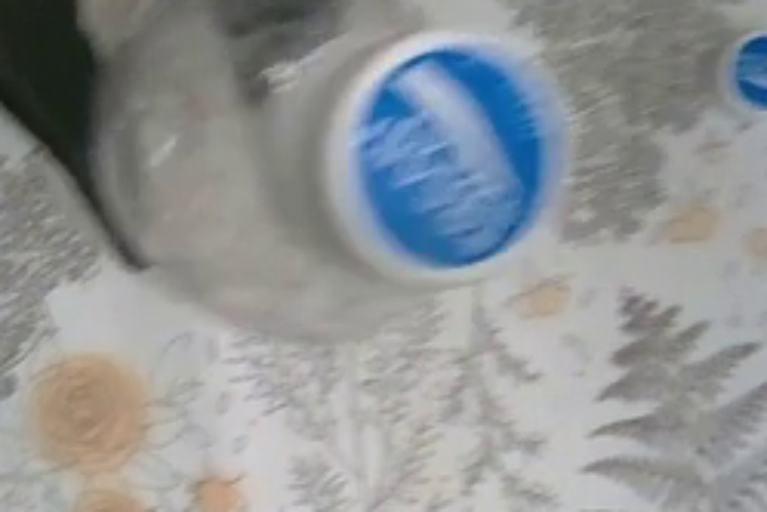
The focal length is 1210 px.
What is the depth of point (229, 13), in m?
0.168
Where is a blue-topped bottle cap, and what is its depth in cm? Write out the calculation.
Pixel: (448, 131)
Endpoints: (436, 278), (453, 35)
Size in pixels = sqrt((453 - 436)**2 + (278 - 35)**2) = 244 px
Actual size ~ 2.7 cm
Distance from the camera = focal length * actual size / size in pixels = 1210 * 2.7 / 244 = 13.4 cm
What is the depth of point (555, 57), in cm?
41.3
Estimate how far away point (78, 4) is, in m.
0.206
